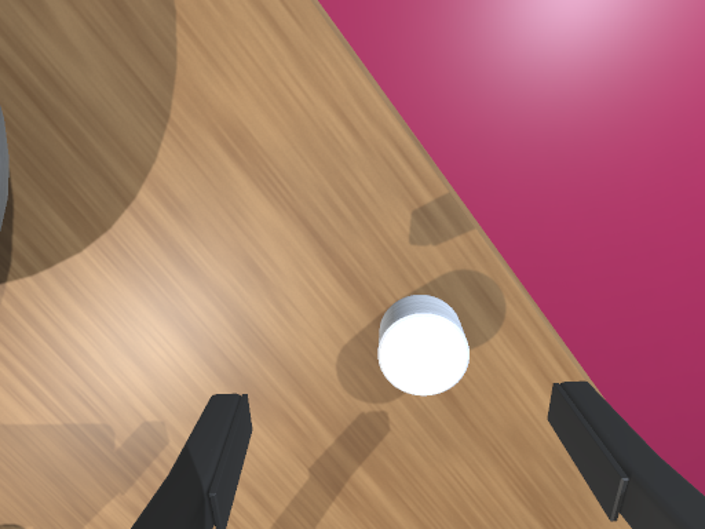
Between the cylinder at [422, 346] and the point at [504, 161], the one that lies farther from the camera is the point at [504, 161].
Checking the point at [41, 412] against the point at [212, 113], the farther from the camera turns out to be the point at [41, 412].
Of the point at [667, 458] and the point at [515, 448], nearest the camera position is the point at [515, 448].
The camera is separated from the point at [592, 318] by 37.6 inches.
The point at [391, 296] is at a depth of 6.9 inches.
